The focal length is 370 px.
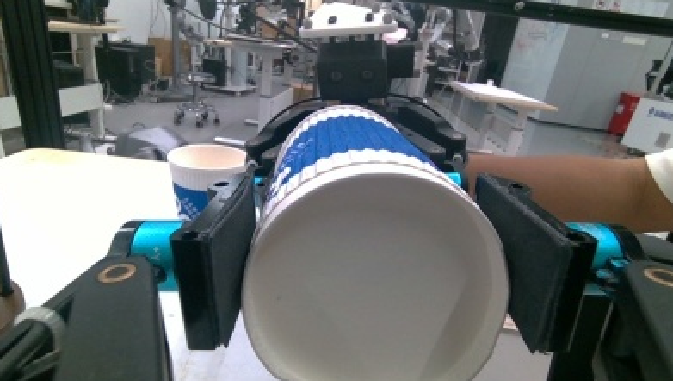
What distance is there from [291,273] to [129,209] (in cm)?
42.9

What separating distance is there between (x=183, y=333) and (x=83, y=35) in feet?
9.110

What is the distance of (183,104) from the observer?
3.442 metres

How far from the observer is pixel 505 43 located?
4525mm

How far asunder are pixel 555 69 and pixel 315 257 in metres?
5.161

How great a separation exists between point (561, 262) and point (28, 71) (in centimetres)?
144.1

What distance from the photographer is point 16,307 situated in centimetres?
26.4

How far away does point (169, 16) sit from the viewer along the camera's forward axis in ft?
12.924

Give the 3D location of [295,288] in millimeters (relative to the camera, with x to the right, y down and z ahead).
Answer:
(-9, 20, 77)

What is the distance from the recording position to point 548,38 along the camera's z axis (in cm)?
434.7

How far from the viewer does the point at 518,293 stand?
80 millimetres

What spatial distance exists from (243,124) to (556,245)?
3491 mm

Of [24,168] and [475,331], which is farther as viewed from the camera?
[24,168]

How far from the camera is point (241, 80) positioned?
4.471 meters

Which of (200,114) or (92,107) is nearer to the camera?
(92,107)

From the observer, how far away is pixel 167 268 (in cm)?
7.9

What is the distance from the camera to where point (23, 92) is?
1.102m

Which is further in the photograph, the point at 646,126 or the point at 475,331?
the point at 646,126

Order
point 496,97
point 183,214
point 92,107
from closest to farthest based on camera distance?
point 183,214, point 92,107, point 496,97

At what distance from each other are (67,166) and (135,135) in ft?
4.955

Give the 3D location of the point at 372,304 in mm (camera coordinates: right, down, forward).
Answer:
(8, 24, 78)

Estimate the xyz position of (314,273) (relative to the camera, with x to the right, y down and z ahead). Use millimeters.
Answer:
(-5, 17, 76)

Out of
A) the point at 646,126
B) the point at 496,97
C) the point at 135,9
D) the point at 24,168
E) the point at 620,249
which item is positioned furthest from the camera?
the point at 135,9
